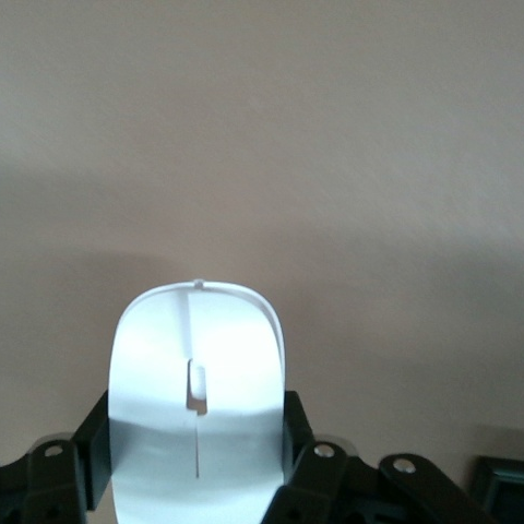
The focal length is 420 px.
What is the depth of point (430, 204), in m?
0.22
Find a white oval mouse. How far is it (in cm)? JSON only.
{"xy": [195, 399], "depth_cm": 12.7}
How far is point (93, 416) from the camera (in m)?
0.14
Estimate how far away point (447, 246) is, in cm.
22.0
